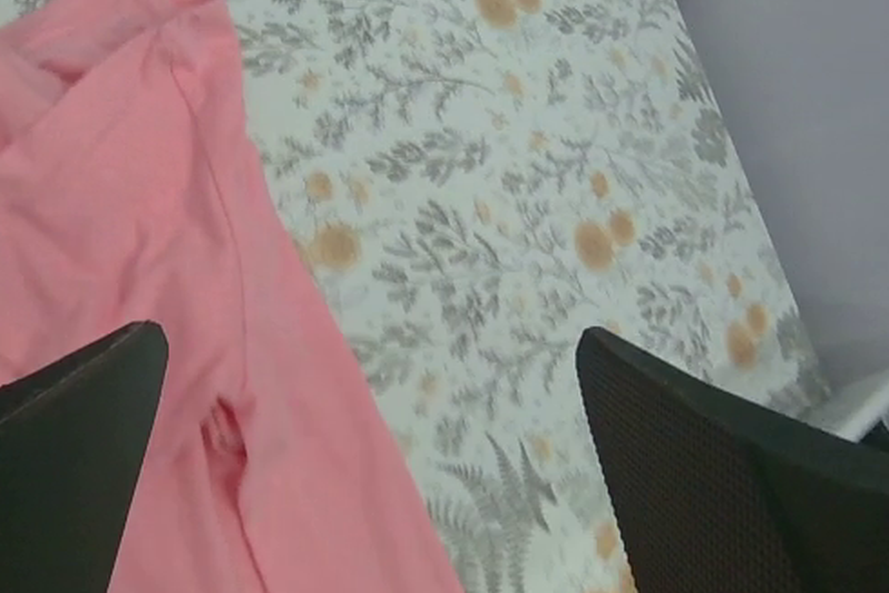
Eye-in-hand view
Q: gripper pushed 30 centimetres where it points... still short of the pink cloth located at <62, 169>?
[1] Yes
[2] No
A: 2
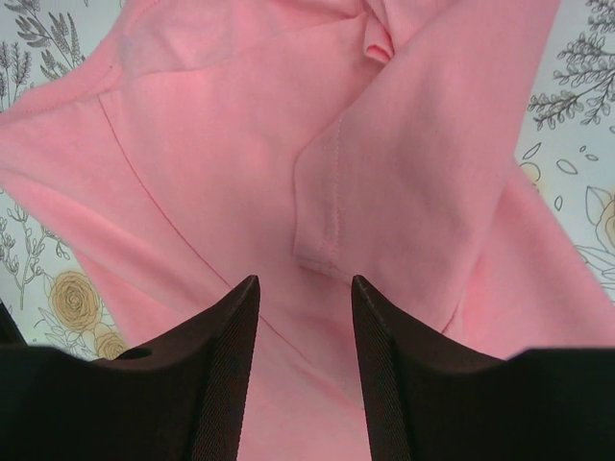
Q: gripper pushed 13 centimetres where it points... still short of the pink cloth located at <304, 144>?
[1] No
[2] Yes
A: 1
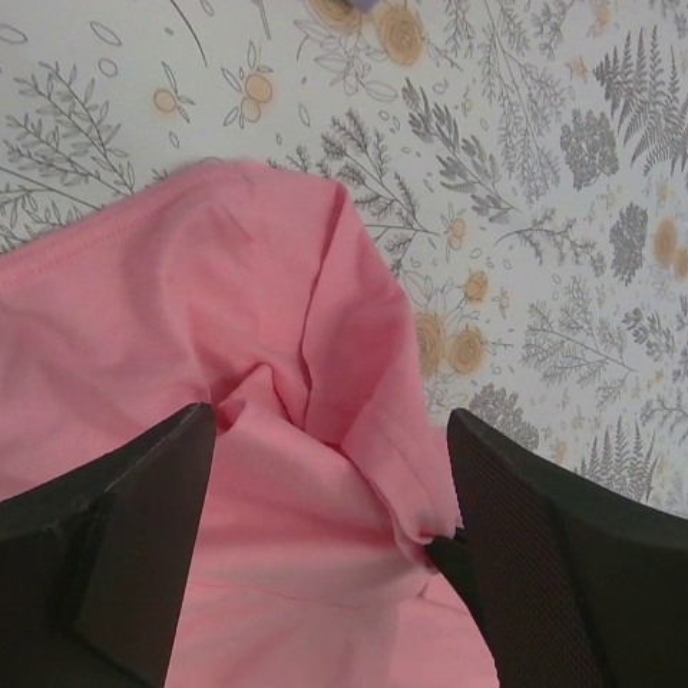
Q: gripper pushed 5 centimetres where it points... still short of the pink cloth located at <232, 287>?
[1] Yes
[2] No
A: 1
